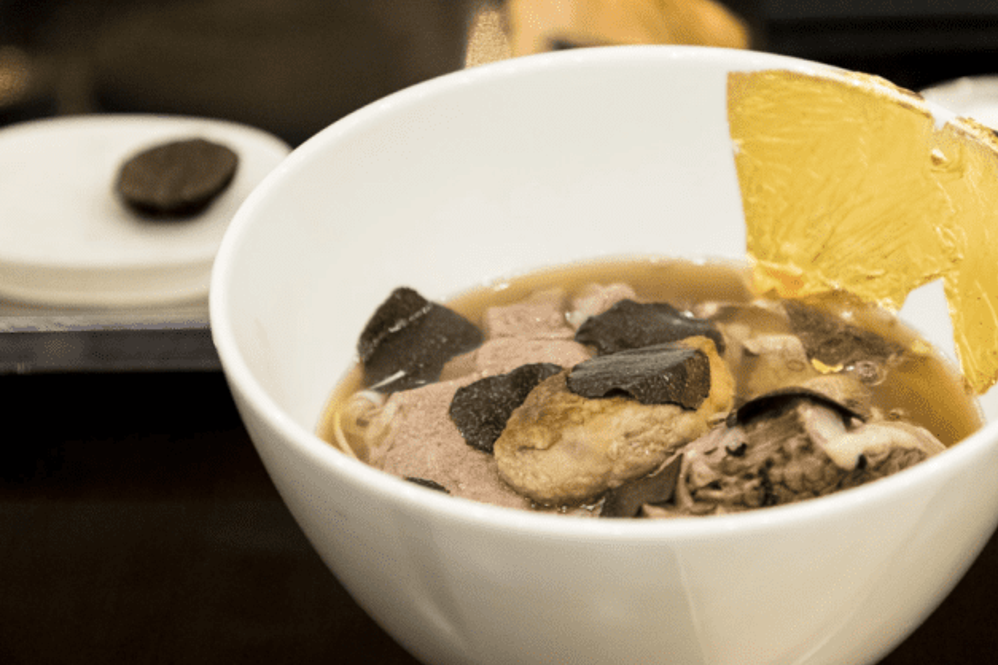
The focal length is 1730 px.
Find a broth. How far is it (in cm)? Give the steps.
Location: (734, 312)
Endpoints: (357, 365), (959, 374)
Apparent size = sqrt((959 - 357)^2 + (374 - 365)^2) = 602 px
Real size ≈ 13.7 cm
Distance from the camera = focal length * real size / apparent size = 1730 * 13.7 / 602 = 39.4 cm
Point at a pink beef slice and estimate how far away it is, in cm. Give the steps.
Location: (443, 449)
Endpoints: (392, 396), (521, 508)
Apparent size = sqrt((521 - 392)^2 + (508 - 396)^2) = 171 px
Real size ≈ 3.4 cm
Distance from the camera = focal length * real size / apparent size = 1730 * 3.4 / 171 = 34.4 cm
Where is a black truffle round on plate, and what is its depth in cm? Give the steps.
Location: (175, 177)
Endpoints: (116, 193), (239, 161)
Apparent size = sqrt((239 - 116)^2 + (193 - 161)^2) = 127 px
Real size ≈ 3.9 cm
Distance from the camera = focal length * real size / apparent size = 1730 * 3.9 / 127 = 53.1 cm
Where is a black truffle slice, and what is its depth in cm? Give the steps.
Location: (642, 326)
Endpoints: (578, 328), (713, 325)
Apparent size = sqrt((713 - 578)^2 + (328 - 325)^2) = 135 px
Real size ≈ 2.9 cm
Distance from the camera = focal length * real size / apparent size = 1730 * 2.9 / 135 = 37.2 cm
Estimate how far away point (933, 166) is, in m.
0.368
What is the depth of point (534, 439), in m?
0.330
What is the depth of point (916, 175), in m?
0.373
